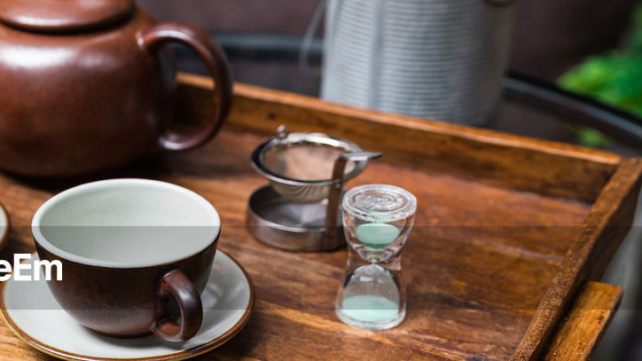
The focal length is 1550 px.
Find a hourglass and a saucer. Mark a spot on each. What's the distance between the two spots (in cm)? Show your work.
Hourglass: at (374, 255), depth ≈ 87.7 cm
Saucer: at (127, 351), depth ≈ 82.3 cm
Difference in the image plane ≈ 15.1 cm
Depth difference = 87.7 − 82.3 = 5.4 cm
Distance = √(difference in the image plane² + depth difference²) = √(15.1² + 5.4²) = 16.0 cm
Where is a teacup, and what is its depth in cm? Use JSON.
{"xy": [129, 255], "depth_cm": 87.9}
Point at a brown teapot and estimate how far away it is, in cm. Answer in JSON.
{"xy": [66, 71], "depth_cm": 96.2}
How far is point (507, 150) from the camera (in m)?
1.015
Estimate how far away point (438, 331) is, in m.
0.872
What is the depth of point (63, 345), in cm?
82.8
